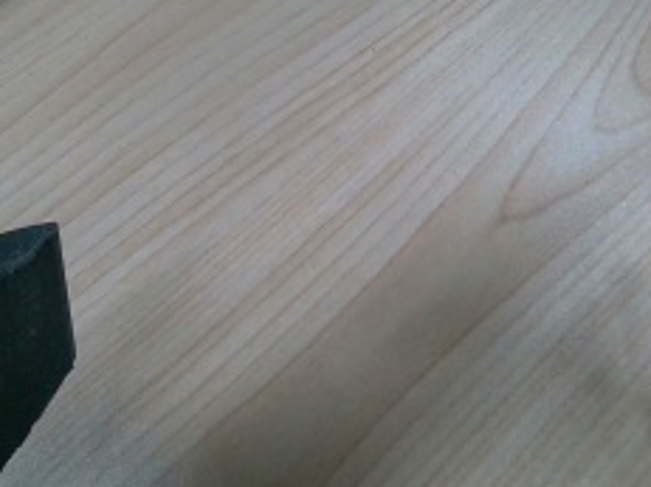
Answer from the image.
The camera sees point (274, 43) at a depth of 21.8 centimetres.
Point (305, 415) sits 14.9 centimetres from the camera.
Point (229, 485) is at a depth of 14.2 centimetres.
